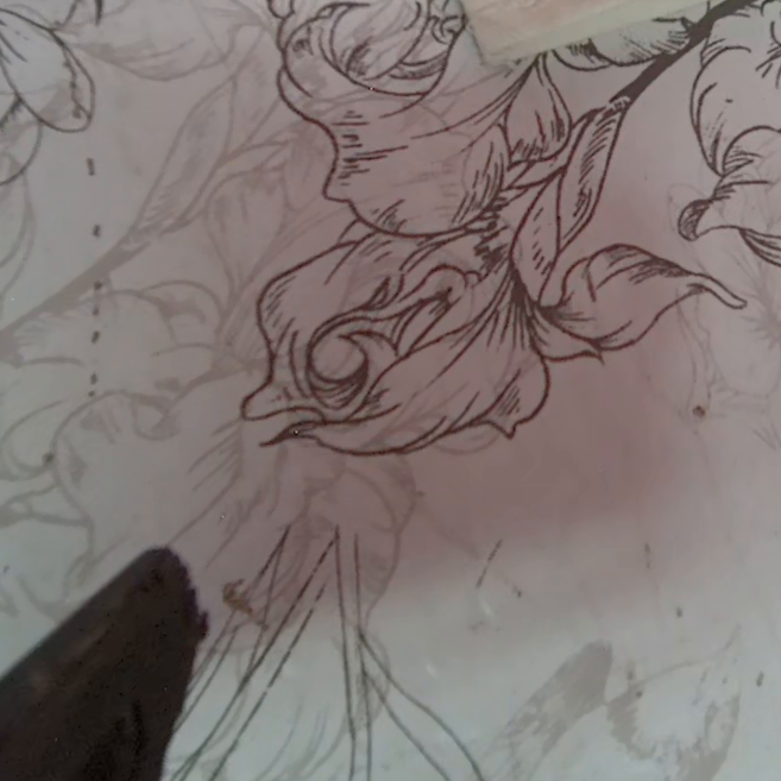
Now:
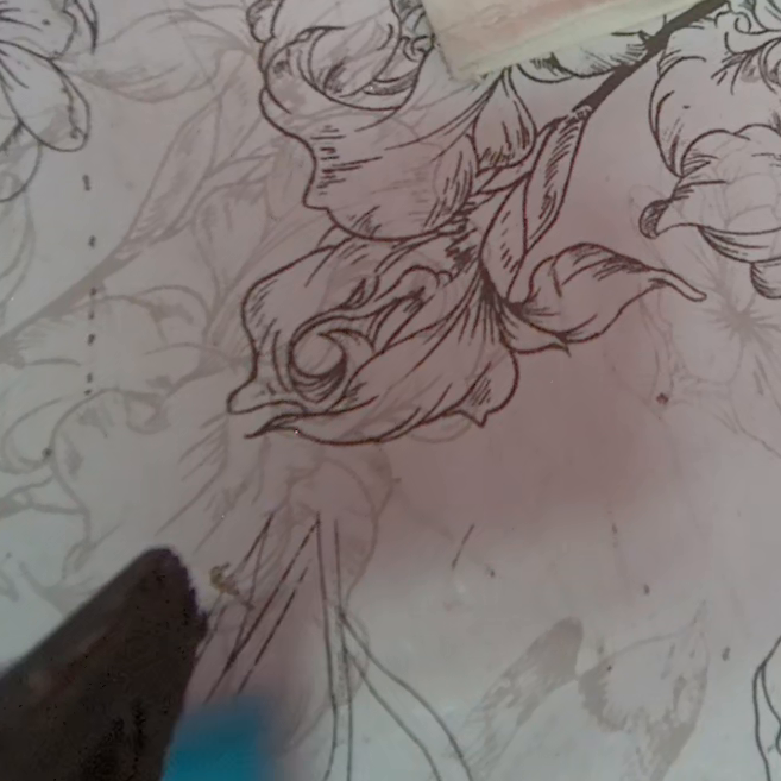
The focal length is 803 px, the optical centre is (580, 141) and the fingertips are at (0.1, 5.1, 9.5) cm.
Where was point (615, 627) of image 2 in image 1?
[646, 651]
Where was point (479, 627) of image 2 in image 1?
[505, 649]
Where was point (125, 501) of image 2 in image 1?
[131, 511]
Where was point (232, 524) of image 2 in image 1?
[245, 538]
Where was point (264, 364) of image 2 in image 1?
[281, 367]
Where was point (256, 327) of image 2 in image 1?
[272, 327]
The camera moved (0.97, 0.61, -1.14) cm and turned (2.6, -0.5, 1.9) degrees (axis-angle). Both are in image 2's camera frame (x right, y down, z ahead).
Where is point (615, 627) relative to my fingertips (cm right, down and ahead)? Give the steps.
In image 1: (646, 651)
Lens distortion: small
Corrected for the turn = (646, 651) rotated by (-2.6, 0.5, -1.9) degrees = (673, 701)
Disparity in y = 701 - 627 = 74 px
Pixels from centre = 701 - 141 = 560 px
Depth = (focal length * move down - pixels from centre * move ahead) / disparity = (803 * 0.61 - 560 * (-1.14)) / 74 = (489.83 - (-638.4)) / 74 = 1128.23 / 74 = 15.2 cm
Right of the camera ~ 0.7 cm
Down from the camera ~ 8.6 cm
From the fingertips = (right, down, depth) - fingertips = (0.7, 8.6, 15.2) - (0.1, 5.1, 9.5) = (0.6, 3.5, 5.7) cm
Between the fingers? no
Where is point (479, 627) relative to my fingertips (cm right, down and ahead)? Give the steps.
In image 1: (505, 649)
Lens distortion: small
Corrected for the turn = (505, 649) rotated by (-2.6, 0.5, -1.9) degrees = (528, 703)
Disparity in y = 703 - 627 = 76 px
Pixels from centre = 703 - 141 = 562 px
Depth = (focal length * move down - pixels from centre * move ahead) / disparity = (803 * 0.61 - 562 * (-1.14)) / 76 = (489.83 - (-640.68)) / 76 = 1130.51 / 76 = 14.9 cm
Right of the camera ~ -1.9 cm
Down from the camera ~ 8.4 cm
From the fingertips = (right, down, depth) - fingertips = (-1.9, 8.4, 14.9) - (0.1, 5.1, 9.5) = (-2.0, 3.3, 5.4) cm
Between the fingers? no
